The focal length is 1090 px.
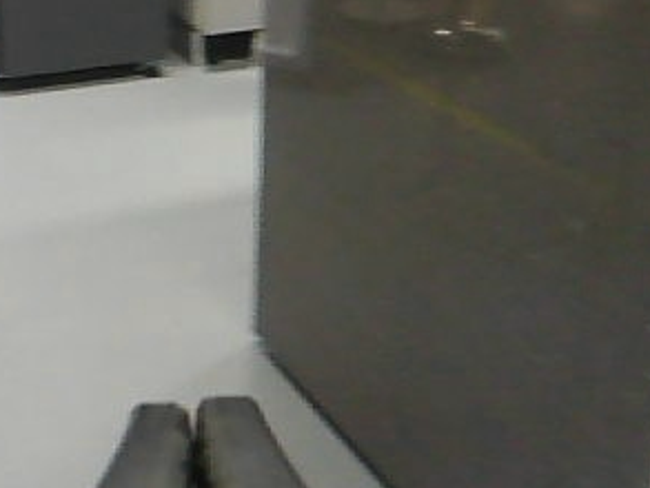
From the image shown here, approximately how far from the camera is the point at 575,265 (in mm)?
1120

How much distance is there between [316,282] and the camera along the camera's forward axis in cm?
156.8

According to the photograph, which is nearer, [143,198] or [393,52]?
[393,52]

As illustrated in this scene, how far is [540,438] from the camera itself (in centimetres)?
122.9

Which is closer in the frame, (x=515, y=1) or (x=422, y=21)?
(x=515, y=1)

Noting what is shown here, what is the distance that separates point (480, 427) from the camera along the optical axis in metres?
1.312

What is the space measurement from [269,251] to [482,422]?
0.488 m

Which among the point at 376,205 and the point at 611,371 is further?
the point at 376,205

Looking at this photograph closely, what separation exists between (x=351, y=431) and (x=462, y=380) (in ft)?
0.981

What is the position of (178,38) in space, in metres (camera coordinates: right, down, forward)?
(-0.416, -0.588, 3.092)

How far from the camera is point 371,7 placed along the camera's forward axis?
130.1 centimetres

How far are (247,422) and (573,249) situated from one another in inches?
40.90

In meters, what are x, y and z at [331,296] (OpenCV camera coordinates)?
(0.008, 0.072, 1.538)

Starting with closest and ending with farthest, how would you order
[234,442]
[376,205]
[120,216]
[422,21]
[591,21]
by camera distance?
[234,442] → [591,21] → [422,21] → [376,205] → [120,216]

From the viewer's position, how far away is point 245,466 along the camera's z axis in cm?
9.9

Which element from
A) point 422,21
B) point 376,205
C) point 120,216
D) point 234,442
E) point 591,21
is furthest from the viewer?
point 120,216

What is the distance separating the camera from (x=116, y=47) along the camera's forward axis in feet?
9.253

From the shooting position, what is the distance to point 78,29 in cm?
274.2

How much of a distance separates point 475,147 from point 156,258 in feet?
3.006

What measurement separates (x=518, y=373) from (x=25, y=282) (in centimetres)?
97.0

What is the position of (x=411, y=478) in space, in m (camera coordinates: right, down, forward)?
(0.109, 0.302, 1.469)

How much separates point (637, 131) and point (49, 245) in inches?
49.66

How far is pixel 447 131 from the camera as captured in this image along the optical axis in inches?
48.67
